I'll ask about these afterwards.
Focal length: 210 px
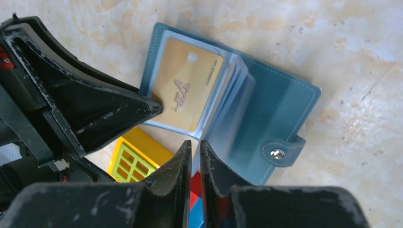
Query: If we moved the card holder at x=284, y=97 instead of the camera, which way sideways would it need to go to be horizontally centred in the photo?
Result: left
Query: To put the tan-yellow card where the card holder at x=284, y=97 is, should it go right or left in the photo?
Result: right
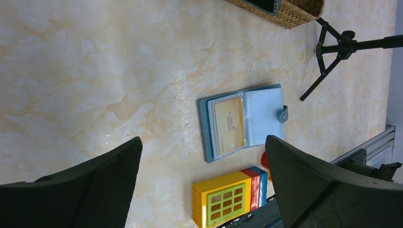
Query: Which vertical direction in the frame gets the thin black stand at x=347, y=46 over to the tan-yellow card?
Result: down
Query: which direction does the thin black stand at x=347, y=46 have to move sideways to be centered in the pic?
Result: left
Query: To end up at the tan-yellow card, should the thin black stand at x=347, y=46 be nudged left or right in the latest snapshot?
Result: left
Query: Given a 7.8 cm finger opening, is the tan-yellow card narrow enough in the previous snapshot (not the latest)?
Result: yep
